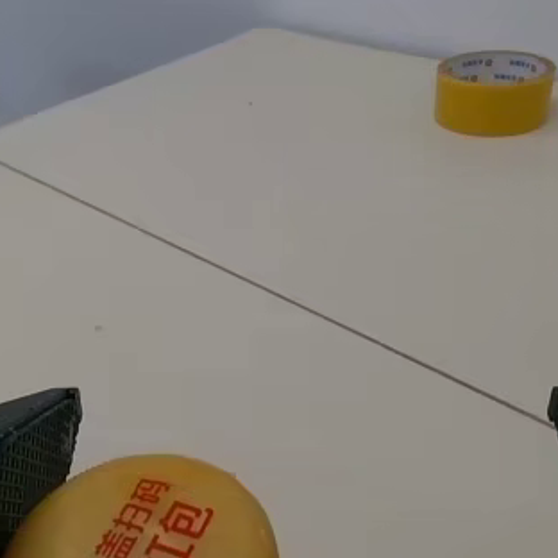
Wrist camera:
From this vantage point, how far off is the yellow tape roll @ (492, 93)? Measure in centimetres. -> I'd say 47.7 centimetres.
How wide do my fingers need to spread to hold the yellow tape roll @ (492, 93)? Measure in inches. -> Around 3.0 inches, I'd say.
